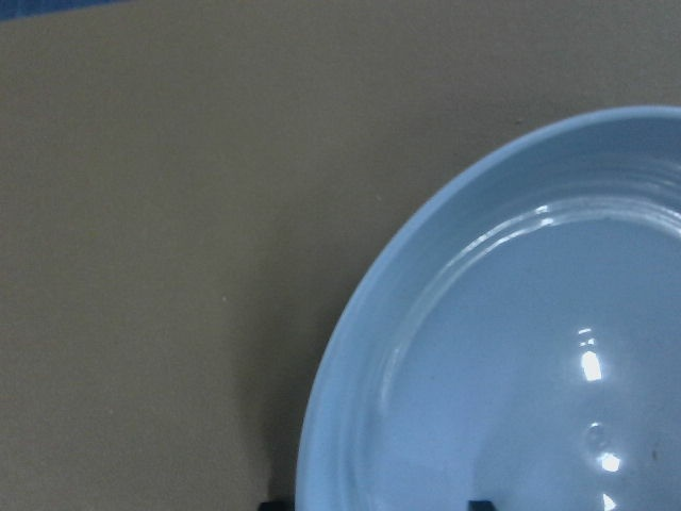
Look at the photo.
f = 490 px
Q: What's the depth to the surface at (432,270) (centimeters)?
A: About 15.4 cm
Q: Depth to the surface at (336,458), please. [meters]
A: About 0.149 m
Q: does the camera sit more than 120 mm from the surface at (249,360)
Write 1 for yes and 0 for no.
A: 1
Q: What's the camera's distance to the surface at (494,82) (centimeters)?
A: About 16.0 cm
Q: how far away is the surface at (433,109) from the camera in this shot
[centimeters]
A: About 15.7 cm
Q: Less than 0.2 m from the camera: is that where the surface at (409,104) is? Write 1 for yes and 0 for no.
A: 1
